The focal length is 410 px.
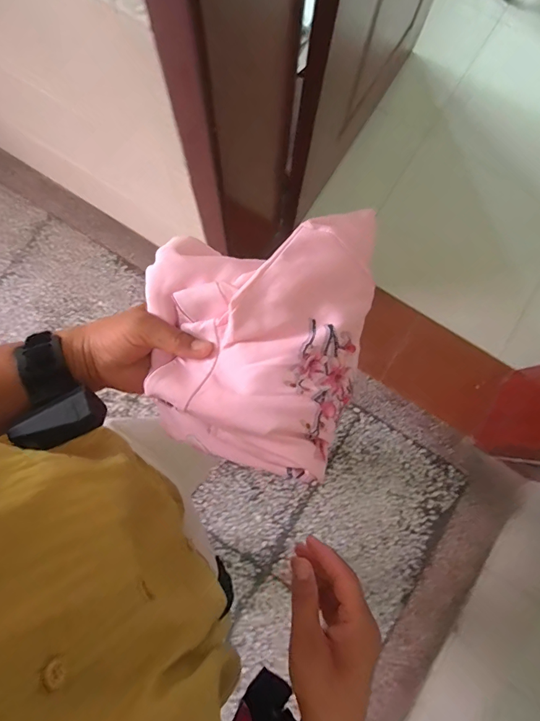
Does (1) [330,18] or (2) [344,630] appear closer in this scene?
(2) [344,630]

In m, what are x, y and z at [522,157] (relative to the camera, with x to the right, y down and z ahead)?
(0.937, -0.757, 1.545)

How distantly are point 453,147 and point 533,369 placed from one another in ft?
2.84

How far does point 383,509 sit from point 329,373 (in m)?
1.07

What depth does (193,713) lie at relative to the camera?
0.756 feet

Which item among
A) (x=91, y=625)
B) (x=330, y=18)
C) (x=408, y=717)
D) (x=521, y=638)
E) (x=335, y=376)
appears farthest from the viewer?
(x=408, y=717)

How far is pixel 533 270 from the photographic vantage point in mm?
1444

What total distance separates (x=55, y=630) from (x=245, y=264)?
0.26m

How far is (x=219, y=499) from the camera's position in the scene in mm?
1241

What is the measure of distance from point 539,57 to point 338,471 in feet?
5.63

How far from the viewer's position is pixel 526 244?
1.46m

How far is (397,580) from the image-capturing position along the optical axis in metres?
1.22

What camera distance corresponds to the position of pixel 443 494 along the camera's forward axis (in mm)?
1262

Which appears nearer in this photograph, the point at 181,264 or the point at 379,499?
the point at 181,264

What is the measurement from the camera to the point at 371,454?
4.193ft

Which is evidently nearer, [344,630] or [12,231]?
[344,630]

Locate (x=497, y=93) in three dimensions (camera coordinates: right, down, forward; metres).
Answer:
(0.859, -1.010, 1.561)

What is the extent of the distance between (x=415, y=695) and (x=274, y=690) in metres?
1.11

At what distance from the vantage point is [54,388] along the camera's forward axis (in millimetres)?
327

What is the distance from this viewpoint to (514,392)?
4.008 ft

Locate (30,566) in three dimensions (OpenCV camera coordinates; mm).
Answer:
(-114, 97, 194)

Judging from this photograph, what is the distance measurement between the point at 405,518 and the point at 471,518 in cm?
19.6

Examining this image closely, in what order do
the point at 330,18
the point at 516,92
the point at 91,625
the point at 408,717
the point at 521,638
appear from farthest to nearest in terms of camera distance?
the point at 516,92 → the point at 408,717 → the point at 521,638 → the point at 330,18 → the point at 91,625
